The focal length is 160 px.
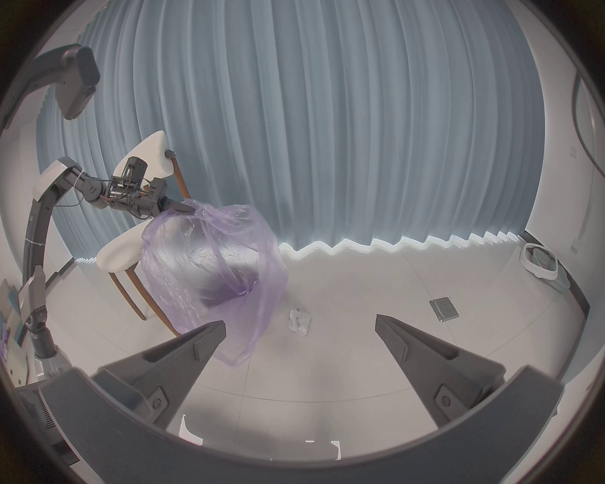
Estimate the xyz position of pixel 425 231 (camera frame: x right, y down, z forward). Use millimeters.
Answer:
(808, -75, 899)

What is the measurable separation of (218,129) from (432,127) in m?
1.076

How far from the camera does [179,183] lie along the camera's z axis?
1.944 ft

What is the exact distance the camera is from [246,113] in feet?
1.999

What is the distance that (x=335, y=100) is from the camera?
559 mm

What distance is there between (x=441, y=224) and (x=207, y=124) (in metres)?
1.485

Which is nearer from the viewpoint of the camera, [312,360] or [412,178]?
[312,360]

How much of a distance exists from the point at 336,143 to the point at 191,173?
0.761 m

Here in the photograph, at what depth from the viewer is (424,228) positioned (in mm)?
891

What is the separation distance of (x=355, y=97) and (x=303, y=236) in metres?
0.764

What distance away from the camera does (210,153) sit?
0.693 m

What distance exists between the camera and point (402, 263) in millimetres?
852

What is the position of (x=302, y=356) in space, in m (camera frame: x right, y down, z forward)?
(0.003, 0.392, 0.496)

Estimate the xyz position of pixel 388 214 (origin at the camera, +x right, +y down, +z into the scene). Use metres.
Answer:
(0.504, -0.166, 0.860)

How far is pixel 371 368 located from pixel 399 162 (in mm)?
902

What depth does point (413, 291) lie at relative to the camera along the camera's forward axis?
67.8 centimetres

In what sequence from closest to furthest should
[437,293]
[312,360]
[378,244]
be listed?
[312,360] < [437,293] < [378,244]

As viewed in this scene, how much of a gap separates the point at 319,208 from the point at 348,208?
16.7 centimetres

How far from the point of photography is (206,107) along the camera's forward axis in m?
0.581

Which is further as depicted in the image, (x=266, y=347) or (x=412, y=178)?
(x=412, y=178)

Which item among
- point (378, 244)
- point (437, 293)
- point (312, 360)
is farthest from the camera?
point (378, 244)

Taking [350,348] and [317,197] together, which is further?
[317,197]

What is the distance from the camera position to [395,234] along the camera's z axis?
3.036ft
